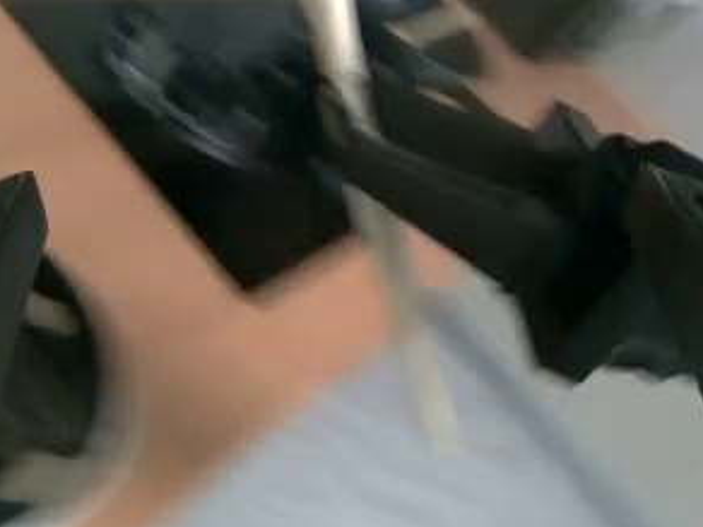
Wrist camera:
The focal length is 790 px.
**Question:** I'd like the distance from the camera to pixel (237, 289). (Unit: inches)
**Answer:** 29.5 inches

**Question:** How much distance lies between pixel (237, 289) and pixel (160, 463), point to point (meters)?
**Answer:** 0.224 meters

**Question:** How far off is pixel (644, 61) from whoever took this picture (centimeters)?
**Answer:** 172.5 centimeters

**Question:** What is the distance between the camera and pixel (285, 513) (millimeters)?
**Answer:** 1597 millimeters

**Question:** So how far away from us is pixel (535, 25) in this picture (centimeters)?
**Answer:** 157.1 centimeters

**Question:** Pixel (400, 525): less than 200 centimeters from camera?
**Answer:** yes

